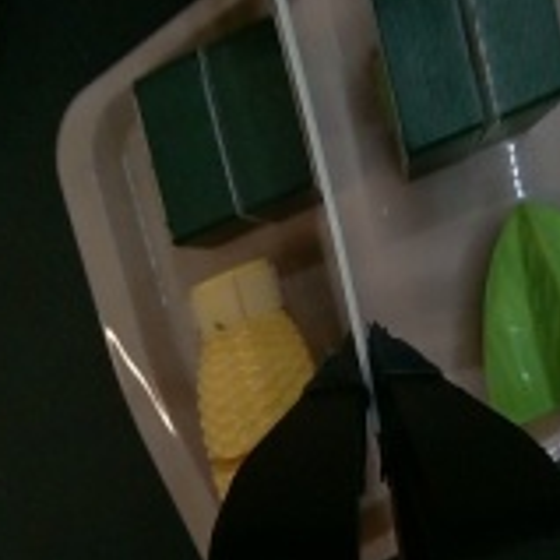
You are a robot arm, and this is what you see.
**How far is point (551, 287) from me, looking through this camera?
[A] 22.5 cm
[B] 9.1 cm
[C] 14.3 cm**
C

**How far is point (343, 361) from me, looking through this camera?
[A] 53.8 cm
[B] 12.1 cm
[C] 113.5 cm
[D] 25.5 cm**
B

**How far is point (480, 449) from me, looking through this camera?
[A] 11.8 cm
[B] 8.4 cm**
B

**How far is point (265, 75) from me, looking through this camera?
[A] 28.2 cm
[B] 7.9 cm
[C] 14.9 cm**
C

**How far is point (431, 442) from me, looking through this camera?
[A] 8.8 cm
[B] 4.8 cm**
A

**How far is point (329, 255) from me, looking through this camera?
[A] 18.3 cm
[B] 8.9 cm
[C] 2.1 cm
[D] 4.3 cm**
A

